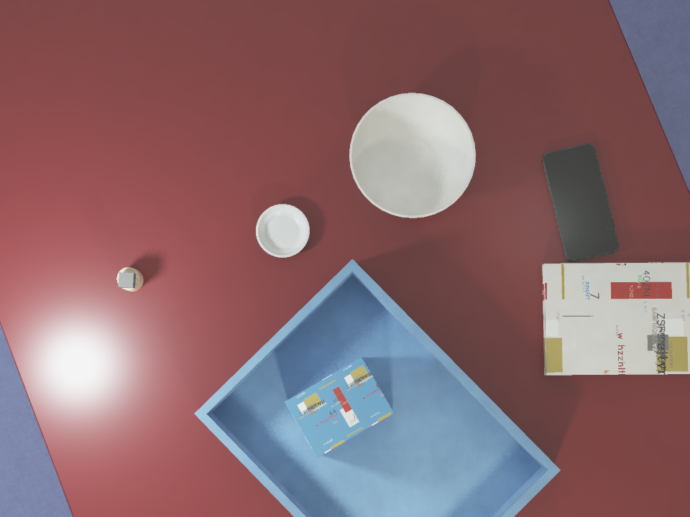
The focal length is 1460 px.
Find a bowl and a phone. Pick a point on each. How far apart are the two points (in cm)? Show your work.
Bowl: pixel (282, 230), depth ≈ 207.0 cm
Phone: pixel (580, 202), depth ≈ 206.5 cm
Gap in the image plane ≈ 42.2 cm
Depth gap = 207.0 - 206.5 = 0.5 cm
Total distance = √(gap in the image plane² + depth gap²) = √(42.2² + 0.5²) = 42.2 cm
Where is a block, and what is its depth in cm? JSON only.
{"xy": [126, 280], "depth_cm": 201.5}
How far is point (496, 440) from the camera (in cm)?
204.5
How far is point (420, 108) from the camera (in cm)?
206.0
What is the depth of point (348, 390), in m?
1.97
